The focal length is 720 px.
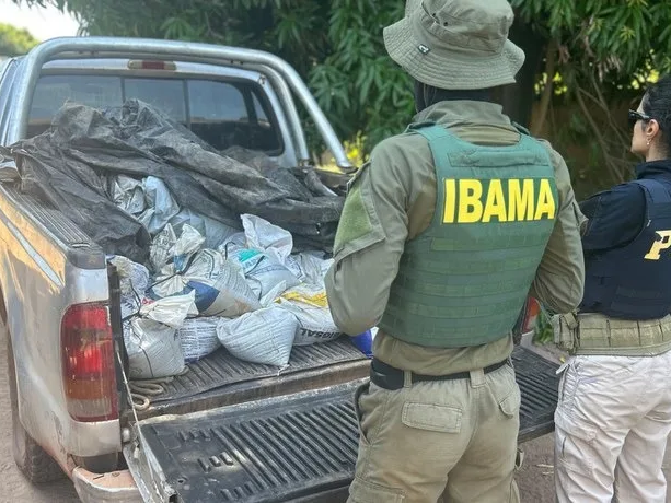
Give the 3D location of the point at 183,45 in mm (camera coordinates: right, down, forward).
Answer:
(-851, -1154, 4024)

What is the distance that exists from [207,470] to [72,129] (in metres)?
2.13

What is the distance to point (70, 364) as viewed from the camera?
2.13 meters

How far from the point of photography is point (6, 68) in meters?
3.97

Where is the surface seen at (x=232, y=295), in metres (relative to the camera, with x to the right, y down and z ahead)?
(-0.42, 0.18, 2.93)

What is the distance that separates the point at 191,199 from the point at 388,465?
7.09ft

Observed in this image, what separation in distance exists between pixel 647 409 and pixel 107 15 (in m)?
5.40

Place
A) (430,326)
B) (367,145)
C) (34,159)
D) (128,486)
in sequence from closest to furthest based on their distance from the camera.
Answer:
(430,326), (128,486), (34,159), (367,145)

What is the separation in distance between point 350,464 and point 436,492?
48 centimetres

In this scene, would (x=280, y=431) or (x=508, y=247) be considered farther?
(x=280, y=431)

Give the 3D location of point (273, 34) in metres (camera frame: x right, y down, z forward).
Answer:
(-0.55, -1.91, 6.32)

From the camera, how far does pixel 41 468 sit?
3.04m

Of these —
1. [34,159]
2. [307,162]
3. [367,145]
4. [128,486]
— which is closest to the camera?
[128,486]

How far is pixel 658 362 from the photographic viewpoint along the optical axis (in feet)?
8.01

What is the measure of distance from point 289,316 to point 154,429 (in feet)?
2.41

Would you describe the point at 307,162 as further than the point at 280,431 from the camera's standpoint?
Yes

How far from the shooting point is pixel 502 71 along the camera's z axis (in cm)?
184

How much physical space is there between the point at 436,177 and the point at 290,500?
106 centimetres

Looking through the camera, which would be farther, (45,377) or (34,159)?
(34,159)

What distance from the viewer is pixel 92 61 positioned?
4.01m

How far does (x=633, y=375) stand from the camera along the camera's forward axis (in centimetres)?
242

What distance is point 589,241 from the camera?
2.38 meters

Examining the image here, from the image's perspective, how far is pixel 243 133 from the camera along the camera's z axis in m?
4.63
